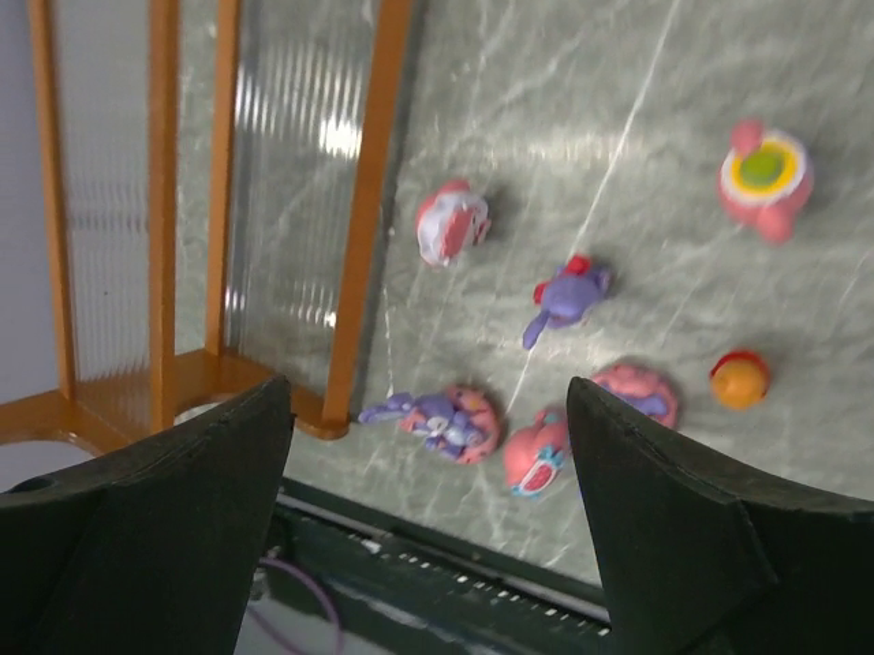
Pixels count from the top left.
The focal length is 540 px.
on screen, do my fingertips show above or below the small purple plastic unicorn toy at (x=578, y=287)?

below

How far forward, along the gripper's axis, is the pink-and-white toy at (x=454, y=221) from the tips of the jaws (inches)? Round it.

7 in

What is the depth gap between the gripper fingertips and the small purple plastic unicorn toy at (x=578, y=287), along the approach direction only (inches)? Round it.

5 in

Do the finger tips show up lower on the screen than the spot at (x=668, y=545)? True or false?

false

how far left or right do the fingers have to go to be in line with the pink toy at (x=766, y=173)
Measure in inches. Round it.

right by 6 in

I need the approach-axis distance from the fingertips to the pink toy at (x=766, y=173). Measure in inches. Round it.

5 in

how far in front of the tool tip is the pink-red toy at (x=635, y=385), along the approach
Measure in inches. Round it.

4 in

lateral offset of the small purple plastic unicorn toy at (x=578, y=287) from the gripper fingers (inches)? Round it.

right by 3 in

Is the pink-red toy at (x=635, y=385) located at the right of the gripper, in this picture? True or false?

true

